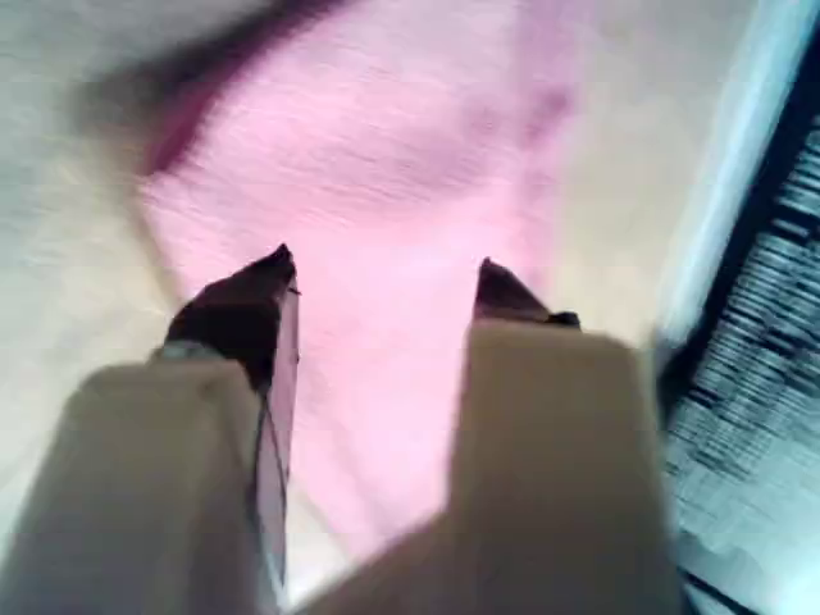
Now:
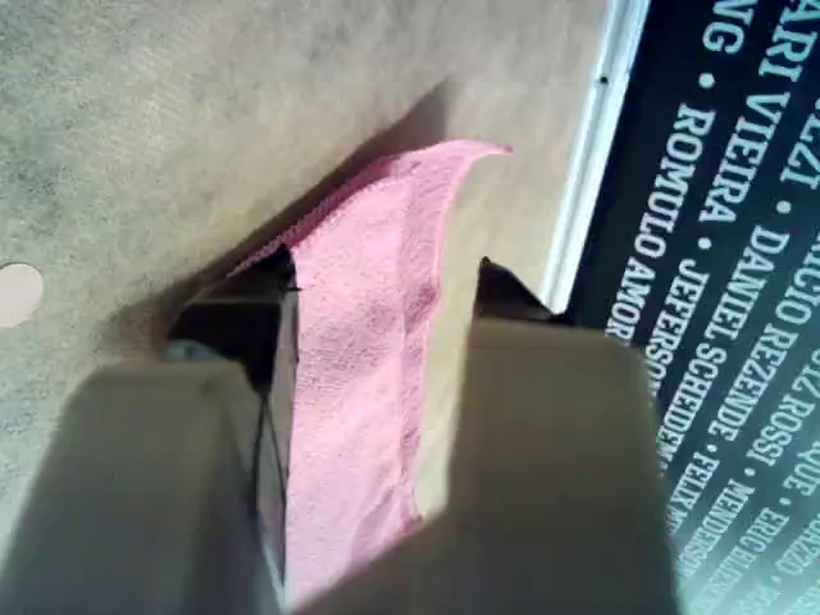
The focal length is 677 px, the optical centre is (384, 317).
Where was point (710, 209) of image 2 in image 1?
out of view
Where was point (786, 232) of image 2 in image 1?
out of view
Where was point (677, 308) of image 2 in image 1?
out of view
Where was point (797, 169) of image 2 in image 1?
out of view
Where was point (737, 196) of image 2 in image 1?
out of view
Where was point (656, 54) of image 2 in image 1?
out of view
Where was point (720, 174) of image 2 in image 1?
out of view
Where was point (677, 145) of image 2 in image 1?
out of view
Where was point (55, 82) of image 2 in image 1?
out of view
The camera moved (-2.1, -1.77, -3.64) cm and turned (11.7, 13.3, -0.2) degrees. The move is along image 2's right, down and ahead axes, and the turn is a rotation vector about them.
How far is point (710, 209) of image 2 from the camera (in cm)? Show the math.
In image 1: out of view, so can't triangulate
Estimated depth ≈ 55.3 cm
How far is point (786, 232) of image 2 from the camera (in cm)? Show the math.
In image 1: out of view, so can't triangulate
Estimated depth ≈ 53.7 cm
